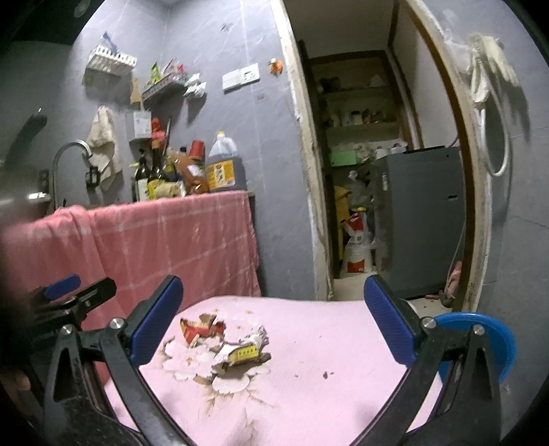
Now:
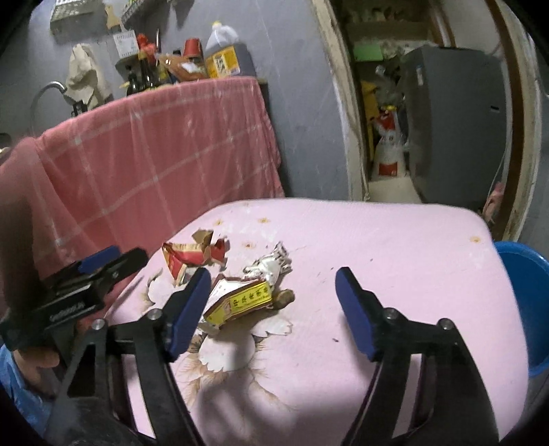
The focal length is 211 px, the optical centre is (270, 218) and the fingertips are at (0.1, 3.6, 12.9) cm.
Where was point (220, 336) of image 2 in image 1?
[226, 375]
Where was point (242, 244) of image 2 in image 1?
[235, 326]
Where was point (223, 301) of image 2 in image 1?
[227, 356]
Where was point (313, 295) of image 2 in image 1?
[283, 355]
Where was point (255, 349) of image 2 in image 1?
[249, 381]
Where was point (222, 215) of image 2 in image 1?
[218, 306]
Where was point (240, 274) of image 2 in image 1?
[237, 342]
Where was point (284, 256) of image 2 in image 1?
[264, 334]
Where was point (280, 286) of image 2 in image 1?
[262, 351]
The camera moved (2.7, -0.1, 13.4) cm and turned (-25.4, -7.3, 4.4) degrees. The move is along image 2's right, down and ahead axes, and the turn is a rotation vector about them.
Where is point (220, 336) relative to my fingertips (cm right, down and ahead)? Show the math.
In image 1: (226, 375)
Lens distortion: too large to triangulate
Depth ≈ 14.8 cm
Right of the camera ≈ -4.0 cm
Down from the camera ≈ 9.6 cm
Offset = (right, down, depth) − fingertips = (-4.0, 9.6, 14.8) − (0.1, 3.6, 12.9) = (-4.1, 6.0, 1.9) cm
Between the fingers? no
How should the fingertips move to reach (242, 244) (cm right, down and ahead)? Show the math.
In image 1: (235, 326)
Lens distortion: too large to triangulate
Depth ≈ 25.7 cm
Right of the camera ≈ -3.5 cm
Down from the camera ≈ 3.3 cm
Offset = (right, down, depth) − fingertips = (-3.5, 3.3, 25.7) − (0.1, 3.6, 12.9) = (-3.6, -0.3, 12.8) cm
Between the fingers? no
